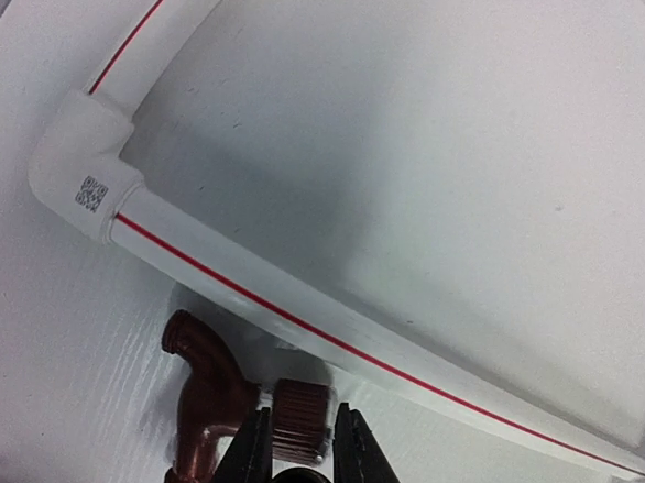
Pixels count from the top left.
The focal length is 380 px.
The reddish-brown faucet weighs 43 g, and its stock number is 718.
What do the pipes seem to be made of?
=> White plastic
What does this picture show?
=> A dark gripper reaches toward a reddish-brown faucet-like object with a ridged part, lying on a pale surface beside white pipes with red stripes joined at a corner.
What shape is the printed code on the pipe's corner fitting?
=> Roughly square
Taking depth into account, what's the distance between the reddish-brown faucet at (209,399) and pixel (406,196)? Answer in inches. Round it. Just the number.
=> 5
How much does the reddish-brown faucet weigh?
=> The reddish-brown faucet weighs 43 g.
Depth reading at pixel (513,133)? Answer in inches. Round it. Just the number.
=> 7
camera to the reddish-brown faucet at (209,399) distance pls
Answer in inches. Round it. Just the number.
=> 6
